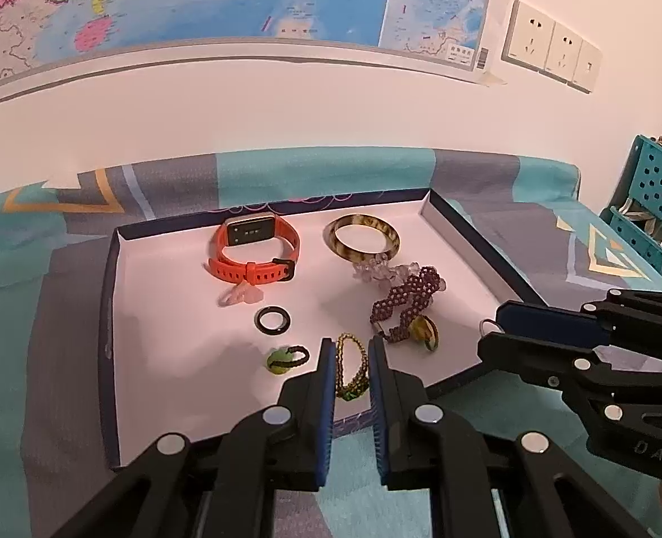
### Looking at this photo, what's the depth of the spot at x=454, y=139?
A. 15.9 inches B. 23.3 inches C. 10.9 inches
A

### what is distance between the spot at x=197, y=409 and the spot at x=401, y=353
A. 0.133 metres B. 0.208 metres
A

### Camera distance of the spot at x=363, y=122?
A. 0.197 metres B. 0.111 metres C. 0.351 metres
C

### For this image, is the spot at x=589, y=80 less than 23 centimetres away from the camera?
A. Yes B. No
B

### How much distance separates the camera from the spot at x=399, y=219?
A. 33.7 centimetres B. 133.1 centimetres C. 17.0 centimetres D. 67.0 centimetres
A

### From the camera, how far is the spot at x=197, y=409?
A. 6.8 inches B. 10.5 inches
A

